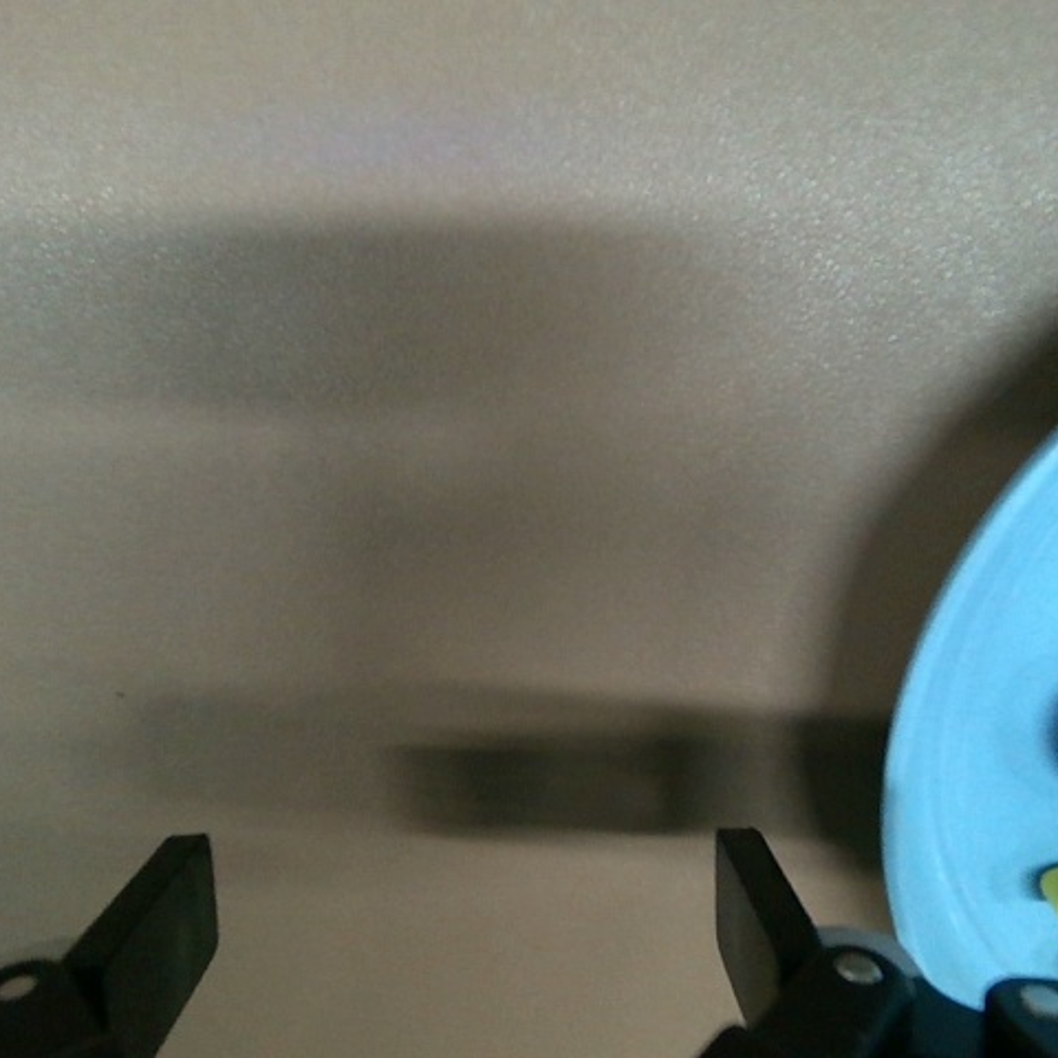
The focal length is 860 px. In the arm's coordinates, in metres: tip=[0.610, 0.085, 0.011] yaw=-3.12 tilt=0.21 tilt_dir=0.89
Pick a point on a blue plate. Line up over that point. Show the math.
Blue plate: at (1026, 662)
Spot straight below the gripper: (479, 800)
Gap right in the picture: about 0.101 m
Gap up in the picture: about 0.038 m
Picture right, in the arm's axes = (cos(yaw), sin(yaw)) = (cos(-3.12), sin(-3.12)) = (-1.000, -0.022)
Picture up, in the arm's axes = (-sin(yaw), cos(yaw)) = (0.022, -1.000)
Move = gap right * picture right + gap up * picture up = 0.101 * (-1.000, -0.022) + 0.038 * (0.022, -1.000) = (-0.100, -0.040) m
Target = tip + move = (0.610, 0.085) + (-0.100, -0.040) = (0.510, 0.045) m
Distance to move = sqrt((-0.100)^2 + (-0.040)^2) = 0.108 m
Lined up before moving (within 0.02 m)? 0.108 >= 0.02, so no
